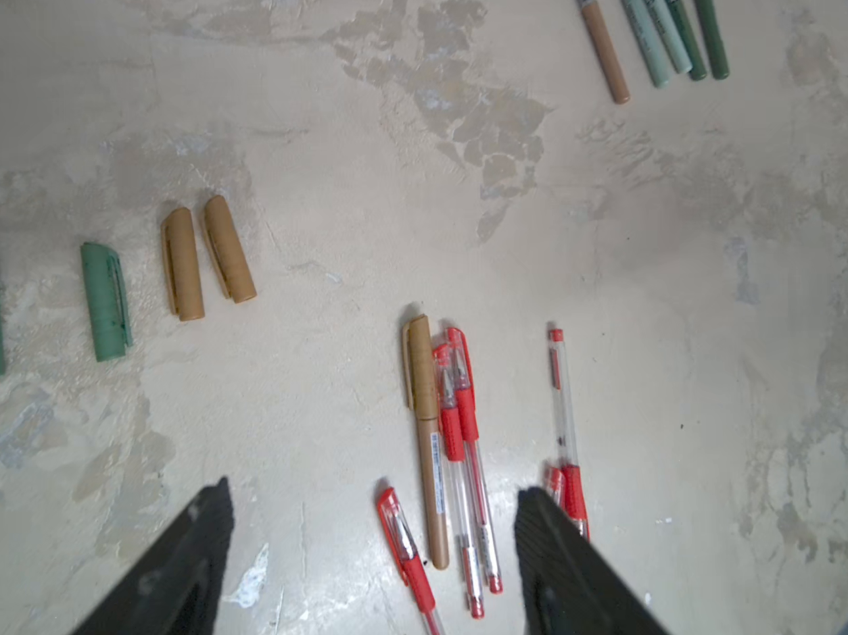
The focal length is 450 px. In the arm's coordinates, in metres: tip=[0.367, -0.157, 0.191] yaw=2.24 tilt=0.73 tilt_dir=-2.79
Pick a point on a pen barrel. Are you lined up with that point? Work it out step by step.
Pen barrel: pixel (590, 10)
Where the gripper would land if it went straight down: (285, 420)
Error right in the image ≈ 0.234 m
Error up in the image ≈ 0.292 m
Image right, in the arm's axes = (cos(yaw), sin(yaw)) = (cos(2.24), sin(2.24)) = (-0.620, 0.784)
Image up, in the arm's axes = (-sin(yaw), cos(yaw)) = (-0.784, -0.620)
Move = error right · image right + error up · image up = 0.234 · (-0.620, 0.784) + 0.292 · (-0.784, -0.620) = (-0.374, 0.002) m
Goal = tip + move = (0.367, -0.157) + (-0.374, 0.002) = (-0.007, -0.155) m
Length of the move = √((-0.374)² + 0.002²) = 0.374 m
Lined up (within 0.02 m)? 0.374 ≥ 0.02, so no
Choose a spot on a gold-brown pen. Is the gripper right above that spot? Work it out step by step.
Gold-brown pen: pixel (418, 354)
Where the gripper would land if it went straight down: (285, 420)
Error right in the image ≈ 0.079 m
Error up in the image ≈ 0.035 m
Image right, in the arm's axes = (cos(yaw), sin(yaw)) = (cos(2.24), sin(2.24)) = (-0.620, 0.784)
Image up, in the arm's axes = (-sin(yaw), cos(yaw)) = (-0.784, -0.620)
Move = error right · image right + error up · image up = 0.079 · (-0.620, 0.784) + 0.035 · (-0.784, -0.620) = (-0.076, 0.040) m
Goal = tip + move = (0.367, -0.157) + (-0.076, 0.040) = (0.291, -0.117) m
Length of the move = √((-0.076)² + 0.040²) = 0.086 m
Lined up (within 0.02 m)? 0.086 ≥ 0.02, so no
